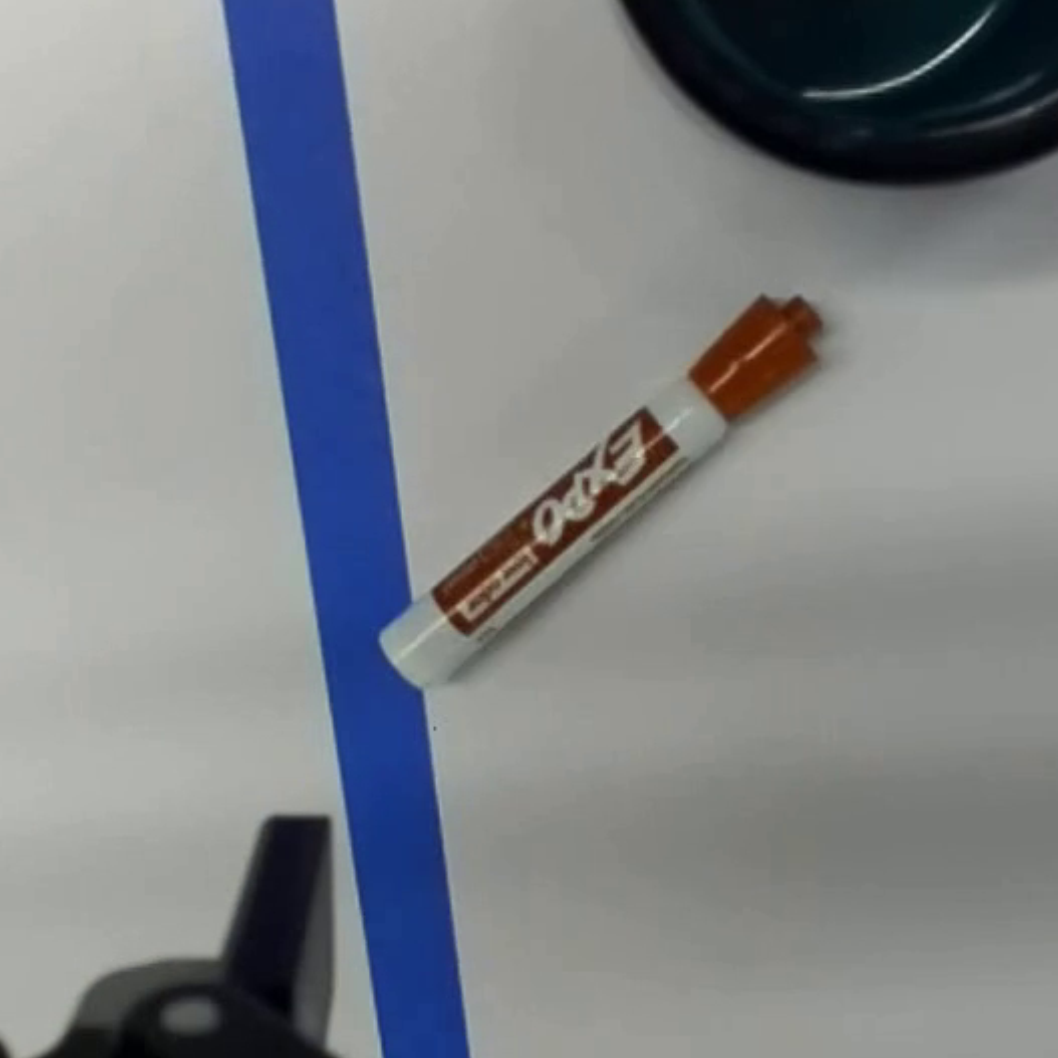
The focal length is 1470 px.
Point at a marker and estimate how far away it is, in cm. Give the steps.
Pixel: (759, 354)
Edges: (400, 671), (812, 309)
Apparent size = √((812 − 400)² + (671 − 309)²) = 548 px
Physical size ≈ 12.4 cm
Distance from the camera = focal length × physical size / apparent size = 1470 × 12.4 / 548 = 33.3 cm
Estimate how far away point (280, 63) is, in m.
0.315
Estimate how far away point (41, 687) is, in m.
0.371
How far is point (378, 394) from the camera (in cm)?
33.9
